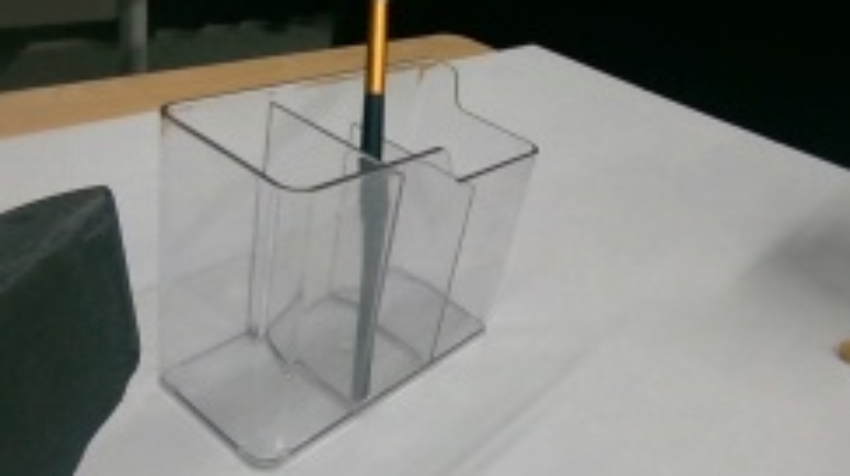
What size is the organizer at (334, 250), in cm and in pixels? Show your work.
Real size ≈ 12.3 cm
Opposite edges: (349, 75), (349, 414)
Apparent size = 414 - 75 = 339 px
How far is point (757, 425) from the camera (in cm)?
31.4
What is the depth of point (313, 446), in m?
0.256
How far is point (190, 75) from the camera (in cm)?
55.3
